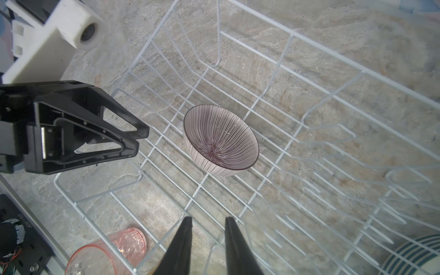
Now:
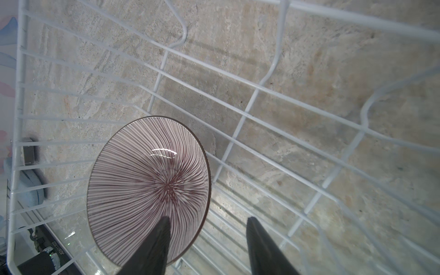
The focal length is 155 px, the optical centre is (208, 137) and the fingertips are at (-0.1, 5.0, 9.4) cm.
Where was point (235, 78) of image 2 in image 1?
[246, 90]
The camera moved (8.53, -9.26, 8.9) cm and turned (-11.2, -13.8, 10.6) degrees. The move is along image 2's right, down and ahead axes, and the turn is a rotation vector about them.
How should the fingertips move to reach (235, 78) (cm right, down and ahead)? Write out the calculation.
Match in image 1: (246, 90)
Lens distortion: small
With the camera's turn undone = (246, 90) rotated by (11.2, 13.8, -10.6) degrees = (280, 36)
Parallax in x = 280 - 235 = 45 px
Pixels from centre = 280 - 208 = 72 px
Depth = (focal length · move right - pixels from centre · move ahead) / parallax = (155 · 8.53 - 72 · 8.9) / 45 = (1322.15 - 640.8) / 45 = 681.35 / 45 = 15.1 cm
Right of the camera ≈ 2.6 cm
Down from the camera ≈ -5.4 cm
From the fingertips = (right, down, depth) - fingertips = (2.6, -5.4, 15.1) - (-0.1, 5.0, 9.4) = (2.7, -10.4, 5.7) cm
Between the fingers? no
